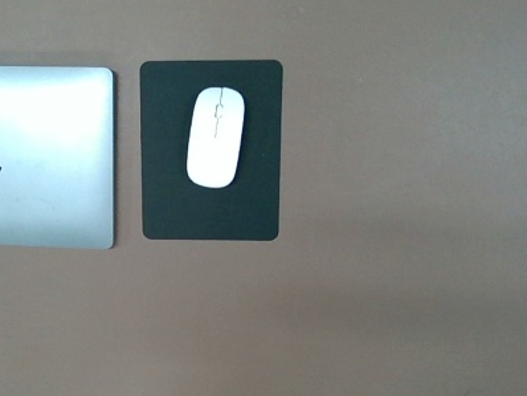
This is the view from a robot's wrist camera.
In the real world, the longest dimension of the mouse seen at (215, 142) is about 114 millimetres.
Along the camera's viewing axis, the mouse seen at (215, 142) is 591 millimetres out.
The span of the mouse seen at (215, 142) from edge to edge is 59 millimetres.
